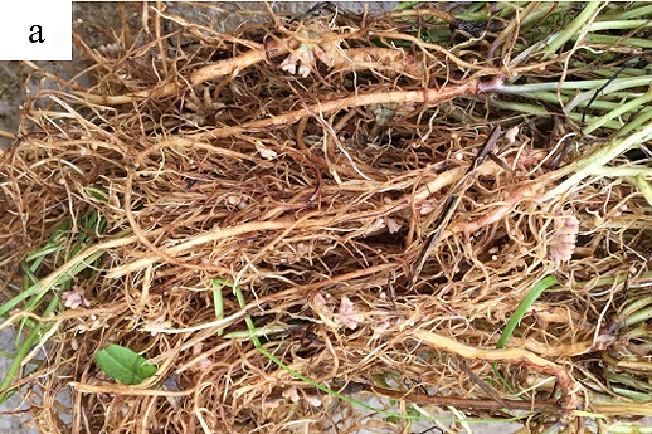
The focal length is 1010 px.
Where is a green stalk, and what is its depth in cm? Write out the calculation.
Position in the image: (330, 390)
Edges: (229, 284), (519, 418)
Apparent size = √((519 − 229)² + (418 − 284)²) = 319 px
Physical size ≈ 10.2 cm
Depth = focal length × physical size ÷ apparent size = 1010 × 10.2 ÷ 319 = 32.3 cm
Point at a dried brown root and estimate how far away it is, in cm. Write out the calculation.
Position in the image: (512, 357)
Edges: (412, 331), (582, 398)
Apparent size = √((582 − 412)² + (398 − 331)²) = 183 px
Physical size ≈ 5.9 cm
Depth = focal length × physical size ÷ apparent size = 1010 × 5.9 ÷ 183 = 32.6 cm
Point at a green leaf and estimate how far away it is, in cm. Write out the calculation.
Position in the image: (123, 365)
Edges: (96, 354), (152, 374)
Apparent size = √((152 − 96)² + (374 − 354)²) = 59 px
Physical size ≈ 1.9 cm
Depth = focal length × physical size ÷ apparent size = 1010 × 1.9 ÷ 59 = 32.5 cm
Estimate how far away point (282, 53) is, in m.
0.321
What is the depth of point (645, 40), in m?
0.325
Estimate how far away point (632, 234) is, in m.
0.340
